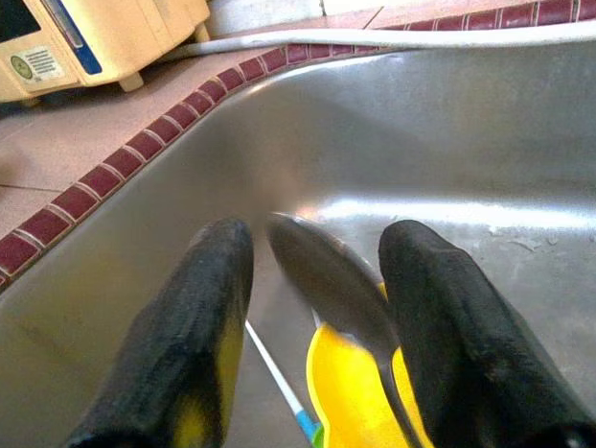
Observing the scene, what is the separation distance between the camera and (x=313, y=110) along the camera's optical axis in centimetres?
29.6

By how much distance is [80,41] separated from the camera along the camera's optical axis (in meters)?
0.266

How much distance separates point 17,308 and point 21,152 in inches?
6.28

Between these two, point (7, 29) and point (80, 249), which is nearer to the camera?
point (80, 249)

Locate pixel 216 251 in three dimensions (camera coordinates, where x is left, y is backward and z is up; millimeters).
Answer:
(17, -78, -6)

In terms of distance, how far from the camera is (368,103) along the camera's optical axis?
281 millimetres

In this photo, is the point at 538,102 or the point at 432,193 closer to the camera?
the point at 538,102

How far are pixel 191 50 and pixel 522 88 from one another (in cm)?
27.4

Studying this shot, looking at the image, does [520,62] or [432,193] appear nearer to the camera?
[520,62]

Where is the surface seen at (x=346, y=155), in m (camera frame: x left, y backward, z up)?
(-0.039, -0.312, 0.056)

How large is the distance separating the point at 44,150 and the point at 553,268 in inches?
14.57

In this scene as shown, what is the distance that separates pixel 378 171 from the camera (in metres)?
0.311

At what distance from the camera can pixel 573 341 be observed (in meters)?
0.229

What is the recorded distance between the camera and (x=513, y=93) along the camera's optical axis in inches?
9.27

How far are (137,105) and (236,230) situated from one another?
24.5cm

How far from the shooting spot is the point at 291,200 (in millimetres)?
328

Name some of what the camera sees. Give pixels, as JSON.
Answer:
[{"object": "spoon", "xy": [330, 278]}]

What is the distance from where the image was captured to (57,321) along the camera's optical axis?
7.55 inches
